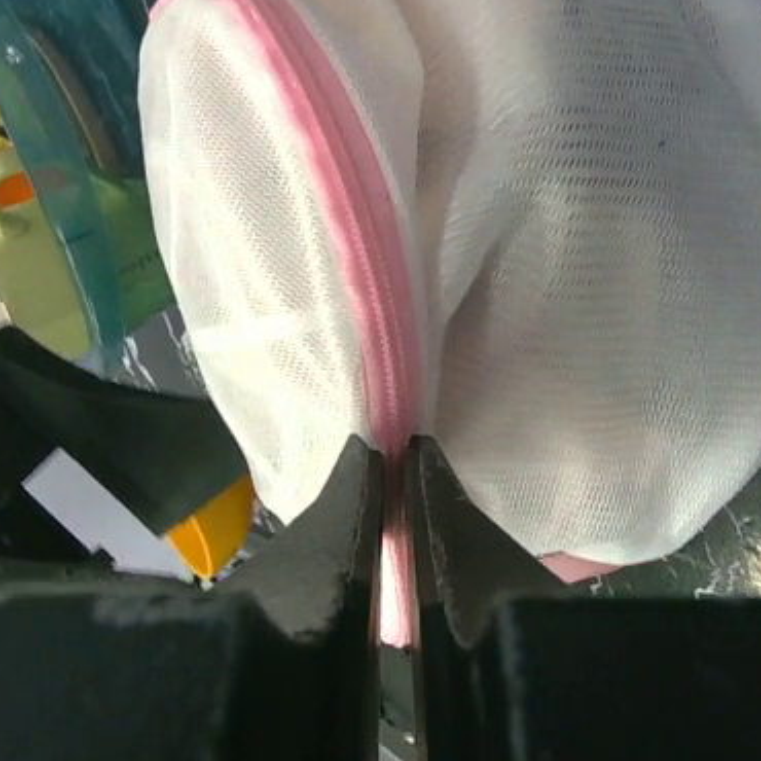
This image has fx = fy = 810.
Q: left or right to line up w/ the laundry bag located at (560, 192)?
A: Right!
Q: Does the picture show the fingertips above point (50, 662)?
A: Yes.
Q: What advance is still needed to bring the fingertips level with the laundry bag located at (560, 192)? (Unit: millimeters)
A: Estimated 19 mm.
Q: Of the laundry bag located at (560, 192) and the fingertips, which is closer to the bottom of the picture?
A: The fingertips are nearer the bottom of the picture than the laundry bag located at (560, 192).
